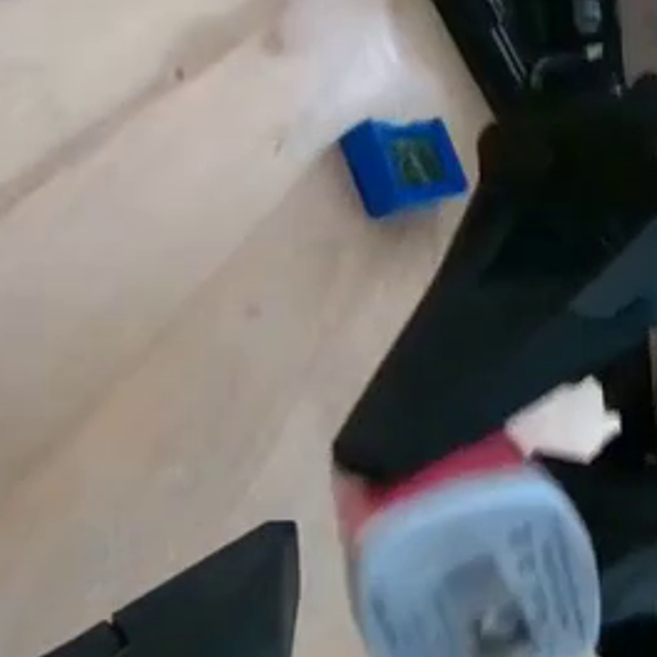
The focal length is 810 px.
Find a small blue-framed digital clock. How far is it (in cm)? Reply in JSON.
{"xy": [399, 158], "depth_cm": 31.7}
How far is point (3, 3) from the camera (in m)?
0.203
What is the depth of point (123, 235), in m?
0.216
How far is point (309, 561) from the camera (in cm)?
24.3
